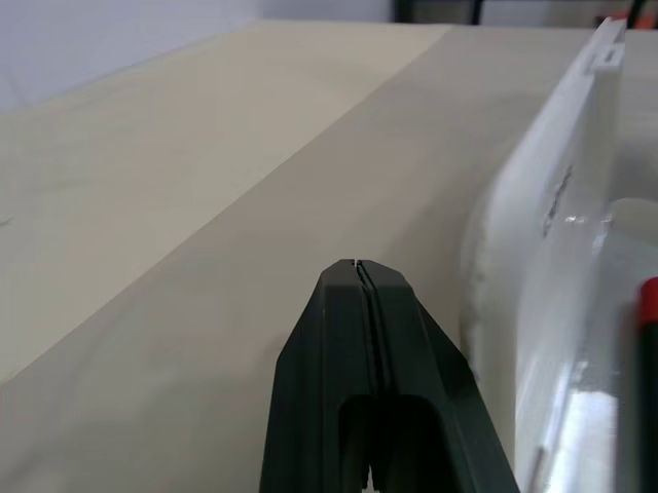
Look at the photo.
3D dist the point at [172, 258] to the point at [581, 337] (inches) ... 8.2
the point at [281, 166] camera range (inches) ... 12.0
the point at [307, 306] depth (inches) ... 2.9
